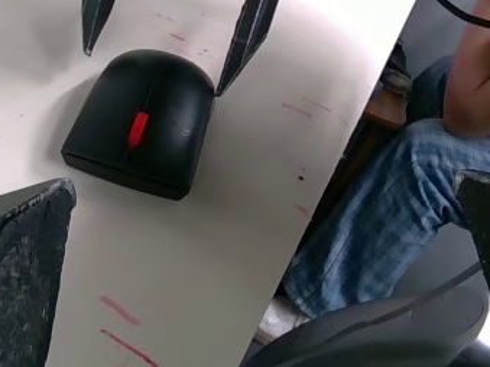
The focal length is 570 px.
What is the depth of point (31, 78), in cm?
29.6
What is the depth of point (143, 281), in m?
0.212
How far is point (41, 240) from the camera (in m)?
0.086
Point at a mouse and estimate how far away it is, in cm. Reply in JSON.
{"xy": [136, 136], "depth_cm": 24.4}
